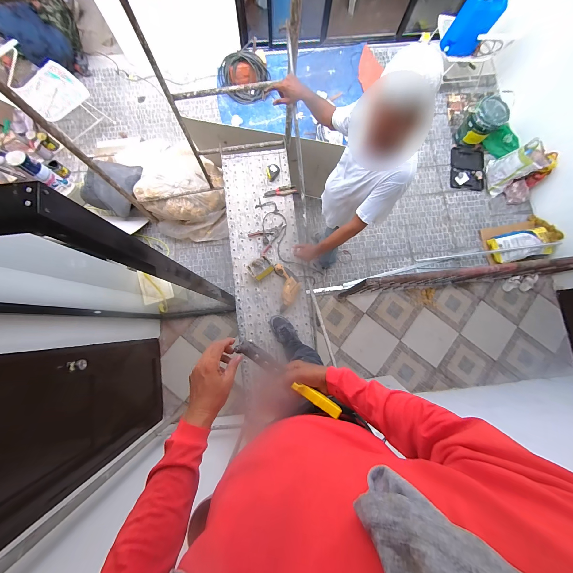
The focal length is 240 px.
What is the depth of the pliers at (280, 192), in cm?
153.0
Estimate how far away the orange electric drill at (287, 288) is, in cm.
139.1
